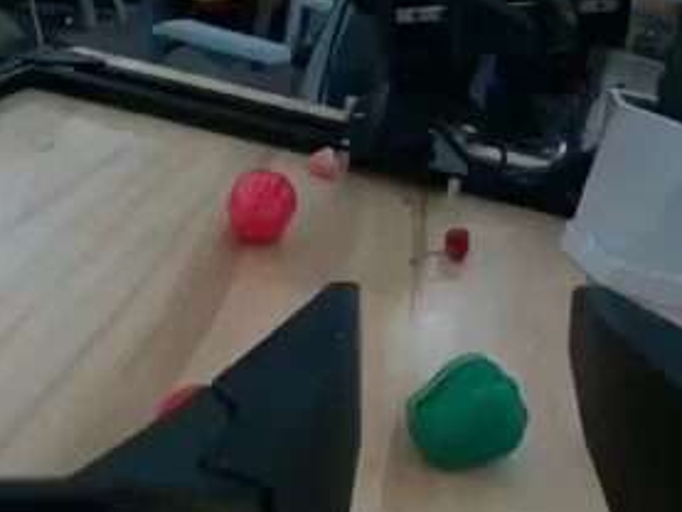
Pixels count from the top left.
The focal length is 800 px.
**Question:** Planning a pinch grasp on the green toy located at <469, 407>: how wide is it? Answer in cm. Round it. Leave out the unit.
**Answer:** 6

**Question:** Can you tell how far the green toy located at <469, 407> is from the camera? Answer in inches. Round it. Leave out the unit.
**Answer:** 15

